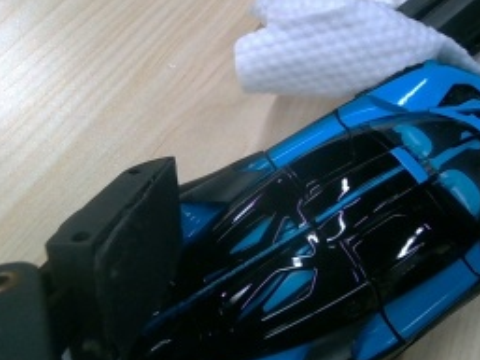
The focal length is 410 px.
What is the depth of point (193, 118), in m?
0.155
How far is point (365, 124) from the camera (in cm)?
11.6
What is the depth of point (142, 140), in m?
0.149
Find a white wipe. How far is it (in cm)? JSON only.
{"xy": [335, 41], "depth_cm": 13.1}
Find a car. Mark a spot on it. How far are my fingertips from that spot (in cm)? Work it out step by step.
Where the fingertips would meet: at (328, 183), depth ≈ 11.4 cm
Car: at (335, 256), depth ≈ 9.0 cm
Ahead = object depth - fingertip depth = 9.0 - 11.4 = -2.4 cm
Right of the fingertips ≈ 0.0 cm
Down from the fingertips ≈ 1.5 cm
Straight-line distance = sqrt(ahead^2 + right^2 + down^2) = sqrt((-2.4)^2 + 0.0^2 + 1.5^2) = 2.8 cm
